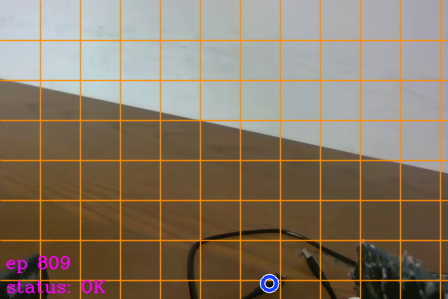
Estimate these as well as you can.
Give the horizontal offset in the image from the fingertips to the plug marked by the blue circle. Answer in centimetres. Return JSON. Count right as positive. {"right_cm": 7.4}
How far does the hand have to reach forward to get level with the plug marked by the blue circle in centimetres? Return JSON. {"result_cm": 15.8}
